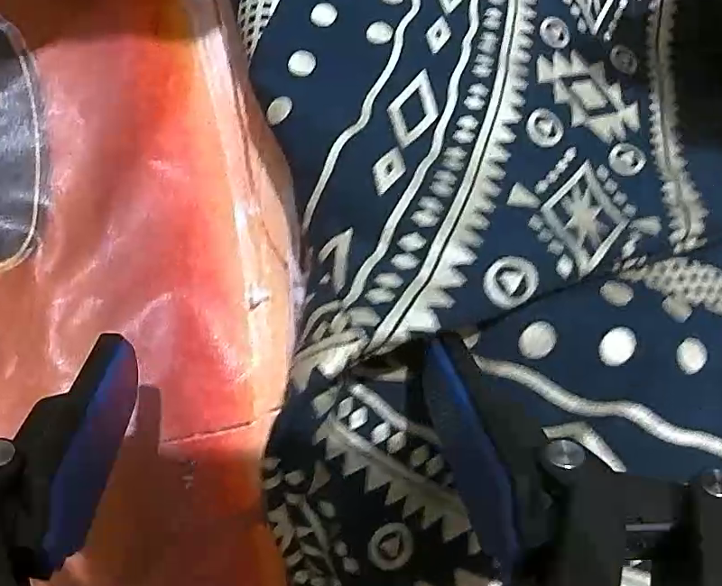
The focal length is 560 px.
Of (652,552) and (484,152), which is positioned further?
(484,152)

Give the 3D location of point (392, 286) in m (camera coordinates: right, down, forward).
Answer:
(0.007, -0.002, 0.129)

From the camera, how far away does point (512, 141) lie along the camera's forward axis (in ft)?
0.477

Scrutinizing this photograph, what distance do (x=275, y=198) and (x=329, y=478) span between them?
0.290 feet

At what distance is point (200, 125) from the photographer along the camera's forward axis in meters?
0.172

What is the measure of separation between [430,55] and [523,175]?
4.9 cm

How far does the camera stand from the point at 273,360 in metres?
0.159

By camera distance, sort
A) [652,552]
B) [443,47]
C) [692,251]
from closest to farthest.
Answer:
1. [652,552]
2. [692,251]
3. [443,47]

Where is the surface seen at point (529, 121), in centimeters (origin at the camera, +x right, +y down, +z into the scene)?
(5.0, -4.8, 14.9)

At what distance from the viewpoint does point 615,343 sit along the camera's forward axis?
0.120m

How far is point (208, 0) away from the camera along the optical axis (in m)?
0.187

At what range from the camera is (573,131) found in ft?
0.490

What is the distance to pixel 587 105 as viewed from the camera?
0.155m

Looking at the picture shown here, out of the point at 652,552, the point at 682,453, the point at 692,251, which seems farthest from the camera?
the point at 692,251

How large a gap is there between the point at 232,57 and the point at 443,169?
0.096 metres

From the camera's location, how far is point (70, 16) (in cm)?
16.5

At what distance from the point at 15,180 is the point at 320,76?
102 millimetres

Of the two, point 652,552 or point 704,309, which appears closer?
point 652,552

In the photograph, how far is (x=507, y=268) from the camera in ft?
0.419

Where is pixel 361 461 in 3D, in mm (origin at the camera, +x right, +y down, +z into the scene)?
(1, 39, 125)

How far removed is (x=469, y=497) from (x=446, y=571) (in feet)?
0.105

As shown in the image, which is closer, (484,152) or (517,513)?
(517,513)

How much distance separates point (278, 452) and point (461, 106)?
0.345 feet
